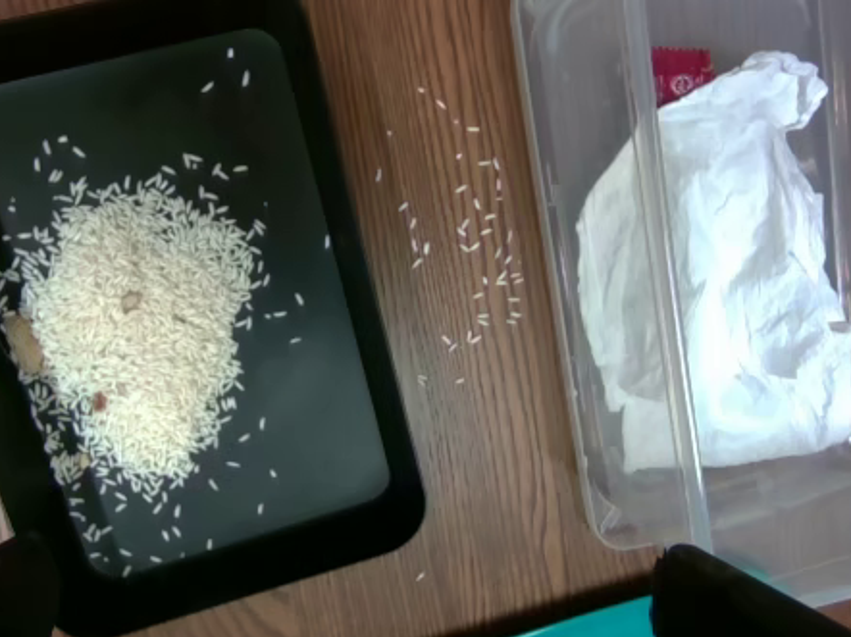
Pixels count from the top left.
How far should you strafe to line up with the black tray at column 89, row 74, in centimetres? Just the number. Use signs: + is left.
+12.5

How far should you strafe to line up with the red wrapper, in centimetres? Just the number. Count left as positive.
-15.2

Where does the black tray lie vertically with respect to the gripper's line of approach, according to the wrist camera, in centimetres? Just the number. Positive means down.
-6.0

Along the gripper's forward direction, how far do the fingertips have left to the black tray, in centimetres? Just the number.
24.4

What's the z-distance of the red wrapper from the camera, in centimetres? Just the number.
28.8

In the wrist-mounted camera's picture, how far above or below the tool's aim does the red wrapper appear, in centimetres? Just the number. Count down as positive.
-6.2

